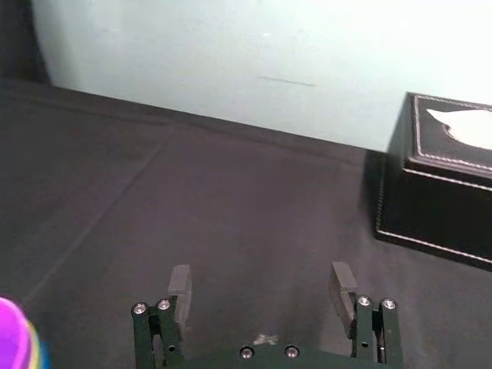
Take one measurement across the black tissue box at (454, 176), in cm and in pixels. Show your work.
Physical span: about 14.4 cm
Edges: (442, 255), (466, 103)
Span in the image = sqrt((466 - 442)^2 + (255 - 103)^2) = 154 px
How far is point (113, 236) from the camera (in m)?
0.320
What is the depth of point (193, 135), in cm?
45.3
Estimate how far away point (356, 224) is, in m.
0.338
